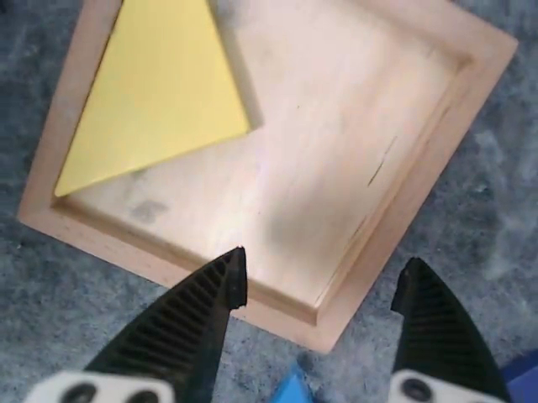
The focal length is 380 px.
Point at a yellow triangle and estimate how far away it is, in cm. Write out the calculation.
Location: (156, 93)
Edges: (111, 36), (154, 163)
Apparent size = sqrt((154 - 111)**2 + (163 - 36)**2) = 134 px
Actual size ~ 4.1 cm
Distance = focal length * actual size / apparent size = 380 * 4.1 / 134 = 11.6 cm
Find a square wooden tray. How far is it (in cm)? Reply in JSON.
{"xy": [420, 193], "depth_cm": 12.7}
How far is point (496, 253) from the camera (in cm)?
14.0
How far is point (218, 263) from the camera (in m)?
0.112
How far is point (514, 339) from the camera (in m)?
0.151
